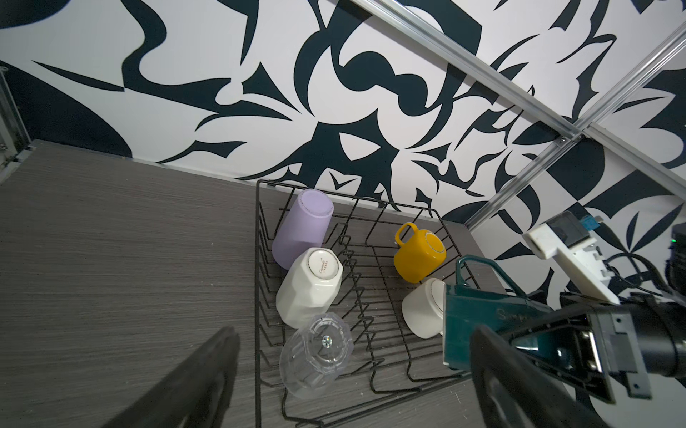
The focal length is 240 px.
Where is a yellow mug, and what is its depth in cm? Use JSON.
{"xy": [420, 256], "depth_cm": 51.7}
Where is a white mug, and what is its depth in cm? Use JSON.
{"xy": [422, 304], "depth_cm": 45.0}
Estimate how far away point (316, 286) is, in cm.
30.8
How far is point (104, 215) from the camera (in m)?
0.368
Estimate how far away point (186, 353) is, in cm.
30.8
